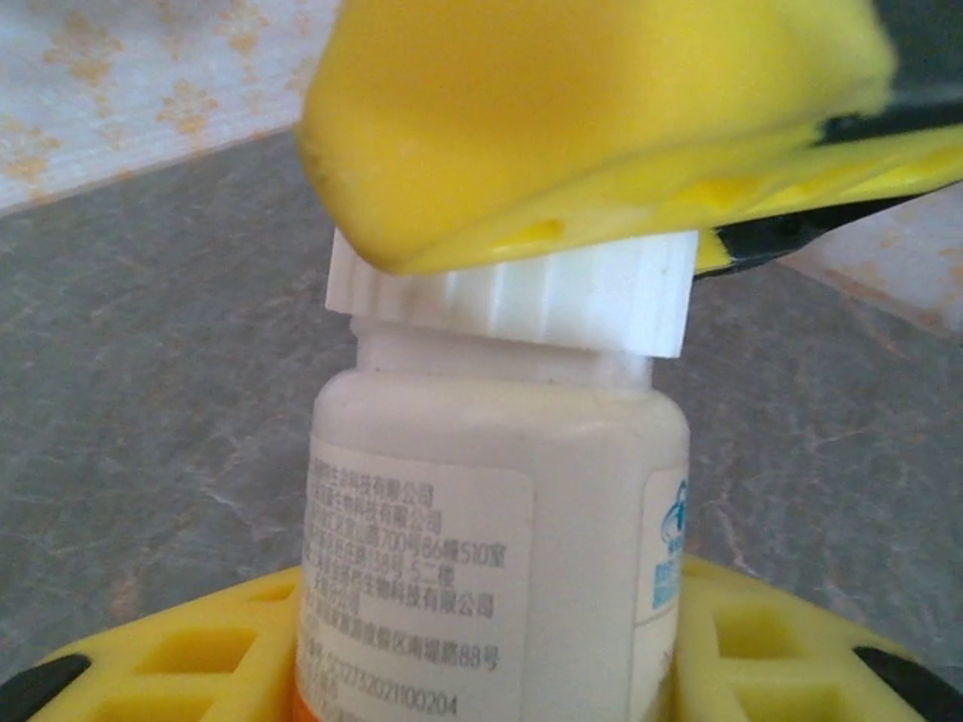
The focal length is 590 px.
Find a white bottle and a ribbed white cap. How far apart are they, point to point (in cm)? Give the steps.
White bottle: at (500, 455), depth: about 5.5 cm
Ribbed white cap: at (610, 297), depth: about 5.8 cm
Offset in the image plane: about 1.8 cm
Depth offset = 5.8 - 5.5 = 0.3 cm
Distance = sqrt(offset in the image plane^2 + depth offset^2) = sqrt(1.8^2 + 0.3^2) = 1.8 cm
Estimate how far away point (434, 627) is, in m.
0.056
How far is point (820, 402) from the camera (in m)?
0.424
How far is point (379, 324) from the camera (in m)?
0.062
